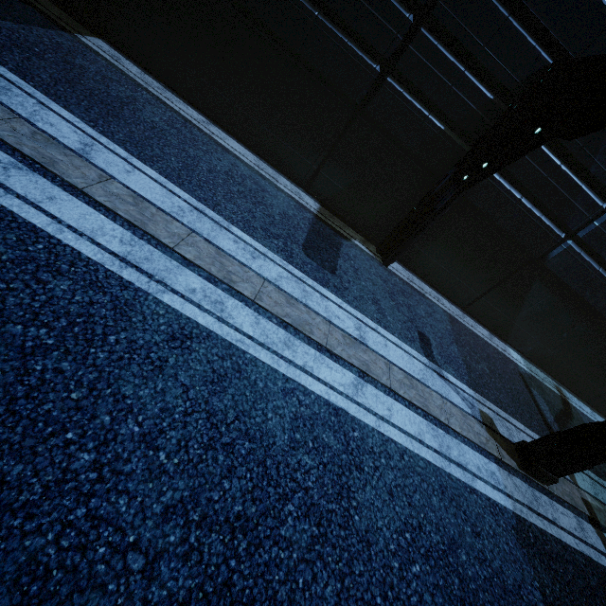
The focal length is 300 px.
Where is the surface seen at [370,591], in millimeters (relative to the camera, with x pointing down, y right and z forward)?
(2533, 595, 2662)

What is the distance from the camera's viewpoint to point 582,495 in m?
6.02

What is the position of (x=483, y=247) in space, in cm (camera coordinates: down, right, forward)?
(-150, 488, 820)

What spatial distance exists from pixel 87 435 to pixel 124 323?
3.50 ft

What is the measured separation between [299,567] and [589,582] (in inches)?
199

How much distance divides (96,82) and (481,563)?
949 cm

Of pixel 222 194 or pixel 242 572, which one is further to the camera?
pixel 222 194

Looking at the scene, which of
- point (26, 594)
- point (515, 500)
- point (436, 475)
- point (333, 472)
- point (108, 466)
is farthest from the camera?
point (515, 500)

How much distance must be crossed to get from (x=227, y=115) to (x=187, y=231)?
15.9 feet

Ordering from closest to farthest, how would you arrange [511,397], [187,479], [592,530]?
[187,479] → [592,530] → [511,397]

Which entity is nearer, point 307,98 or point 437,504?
point 437,504

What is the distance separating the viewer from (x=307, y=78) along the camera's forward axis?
22.3 ft

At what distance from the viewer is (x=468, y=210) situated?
7.75 m

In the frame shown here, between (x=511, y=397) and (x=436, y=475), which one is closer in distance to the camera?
(x=436, y=475)

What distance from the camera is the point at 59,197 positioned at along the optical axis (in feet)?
11.4

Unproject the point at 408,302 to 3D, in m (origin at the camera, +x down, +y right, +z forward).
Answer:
(-0.01, 2.56, 7.36)

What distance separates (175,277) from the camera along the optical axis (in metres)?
3.69

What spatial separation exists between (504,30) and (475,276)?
5443 millimetres

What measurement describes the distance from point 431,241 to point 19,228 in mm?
8383

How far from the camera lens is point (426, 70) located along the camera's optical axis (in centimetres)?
619

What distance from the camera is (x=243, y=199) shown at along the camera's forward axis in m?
5.96

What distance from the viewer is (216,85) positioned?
7.20 m

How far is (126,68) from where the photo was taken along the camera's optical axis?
22.2 ft
